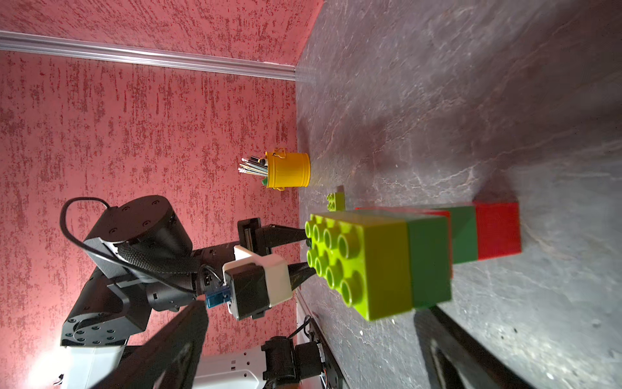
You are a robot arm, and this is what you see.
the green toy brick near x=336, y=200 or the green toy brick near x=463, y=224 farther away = green toy brick near x=336, y=200
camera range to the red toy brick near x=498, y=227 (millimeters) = 140
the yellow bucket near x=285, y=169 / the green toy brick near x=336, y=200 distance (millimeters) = 222
